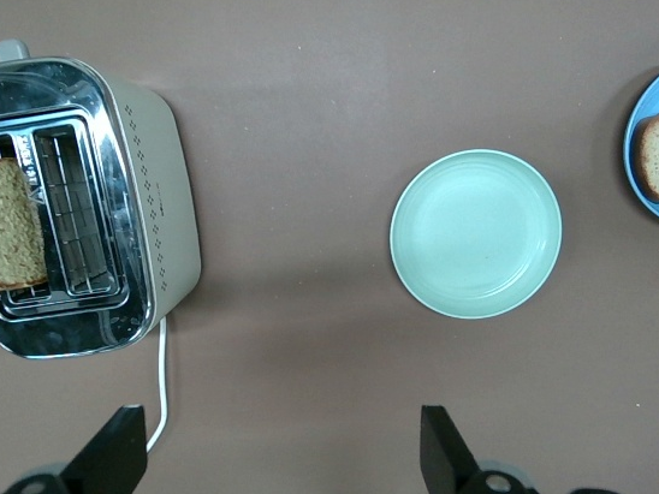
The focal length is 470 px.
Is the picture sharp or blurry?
The picture is sharp, with the objects in clear focus.
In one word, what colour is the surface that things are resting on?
Brown
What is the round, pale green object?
It is an empty plate.
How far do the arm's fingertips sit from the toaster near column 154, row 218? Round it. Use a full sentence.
From the fingertips, the distance to the toaster near column 154, row 218 comes to 30cm.
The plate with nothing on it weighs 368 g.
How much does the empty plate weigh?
368 g
